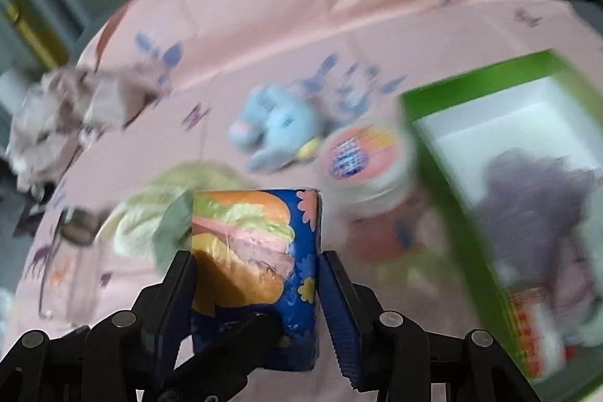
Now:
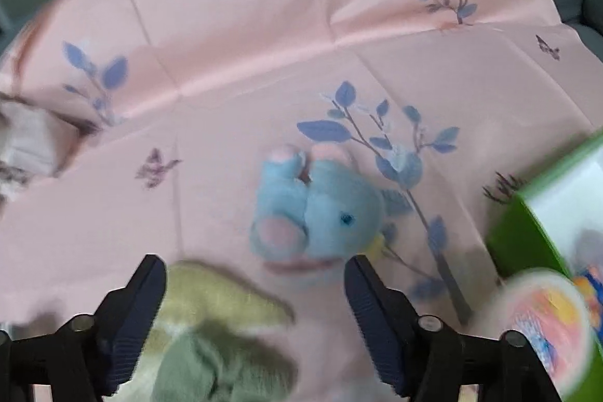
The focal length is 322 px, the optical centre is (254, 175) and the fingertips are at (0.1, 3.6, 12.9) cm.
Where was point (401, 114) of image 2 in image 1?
[365, 70]
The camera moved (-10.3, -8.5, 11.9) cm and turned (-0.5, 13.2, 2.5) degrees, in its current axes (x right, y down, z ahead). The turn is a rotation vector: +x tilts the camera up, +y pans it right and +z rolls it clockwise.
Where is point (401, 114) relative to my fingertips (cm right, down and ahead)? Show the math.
Same point in image 1: (365, 70)
Lens distortion: large, but it has little effect on this depth
Without the rotation = (365, 70) rotated by (0.5, -13.2, -2.5) degrees = (283, 69)
Shift in x = 283 - 401 = -118 px
Pixels from centre = 283 - 254 = 29 px
Depth = (focal length * move right - pixels from centre * move ahead) / shift = (322 * (-10.3) - 29 * 11.9) / (-118) = (-3316.6 - 345.1) / (-118) = -3661.7 / (-118) = 31.0 cm
Right of the camera: about 15.5 cm
Down from the camera: about -6.5 cm
From the fingertips = (right, down, depth) - fingertips = (15.5, -6.5, 31.0) - (0.1, 3.6, 12.9) = (15.4, -10.1, 18.1) cm
Between the fingers? no
